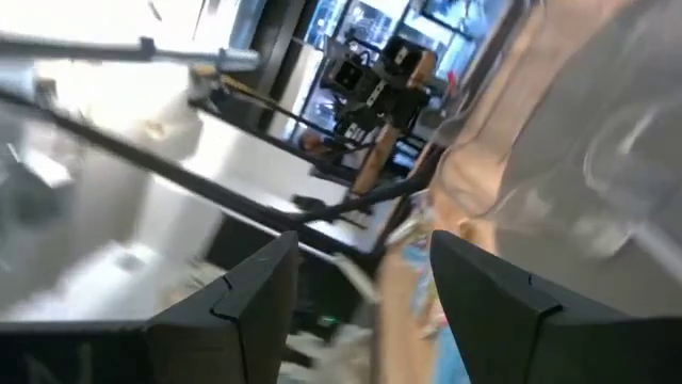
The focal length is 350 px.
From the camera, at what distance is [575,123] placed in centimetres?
36.7

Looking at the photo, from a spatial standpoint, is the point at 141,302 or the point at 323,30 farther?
the point at 323,30

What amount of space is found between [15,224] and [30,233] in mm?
126

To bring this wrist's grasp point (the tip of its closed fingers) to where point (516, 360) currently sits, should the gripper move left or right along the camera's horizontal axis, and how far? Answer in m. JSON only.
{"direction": "right", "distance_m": 0.023}

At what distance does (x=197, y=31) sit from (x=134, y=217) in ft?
6.07

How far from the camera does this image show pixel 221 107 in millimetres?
2549

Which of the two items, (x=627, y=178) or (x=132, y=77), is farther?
(x=132, y=77)

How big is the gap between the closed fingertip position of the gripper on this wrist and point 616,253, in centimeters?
24.7

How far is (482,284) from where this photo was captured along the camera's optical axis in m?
0.07

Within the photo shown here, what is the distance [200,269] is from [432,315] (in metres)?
3.27

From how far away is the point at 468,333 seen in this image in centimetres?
8.3

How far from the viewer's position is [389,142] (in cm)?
183.4

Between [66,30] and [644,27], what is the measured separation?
254.5 centimetres

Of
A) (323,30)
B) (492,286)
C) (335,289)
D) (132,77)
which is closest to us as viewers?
(492,286)

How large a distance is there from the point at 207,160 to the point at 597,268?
3.38 meters

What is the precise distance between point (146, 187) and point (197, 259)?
2.820ft

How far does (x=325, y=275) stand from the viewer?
0.93m

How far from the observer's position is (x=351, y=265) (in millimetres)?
799

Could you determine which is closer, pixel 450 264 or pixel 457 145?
pixel 450 264

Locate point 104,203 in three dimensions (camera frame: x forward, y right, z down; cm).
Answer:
(302.9, -206.3, 10.4)

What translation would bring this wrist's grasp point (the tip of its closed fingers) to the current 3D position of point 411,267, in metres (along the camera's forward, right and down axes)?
(0.524, 0.121, 0.119)

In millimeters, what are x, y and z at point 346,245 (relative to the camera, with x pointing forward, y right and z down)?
(826, 17, 129)

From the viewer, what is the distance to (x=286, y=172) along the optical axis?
3.29 meters

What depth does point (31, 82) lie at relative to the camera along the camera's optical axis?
1.98 meters

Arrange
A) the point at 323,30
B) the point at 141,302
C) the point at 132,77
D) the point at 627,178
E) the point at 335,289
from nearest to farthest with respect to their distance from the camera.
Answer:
the point at 627,178 < the point at 335,289 < the point at 132,77 < the point at 141,302 < the point at 323,30

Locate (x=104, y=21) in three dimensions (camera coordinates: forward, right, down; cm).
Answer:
(210.7, -143.9, -103.8)

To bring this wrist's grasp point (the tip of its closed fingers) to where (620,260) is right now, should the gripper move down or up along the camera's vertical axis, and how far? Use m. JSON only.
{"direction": "down", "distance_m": 0.032}
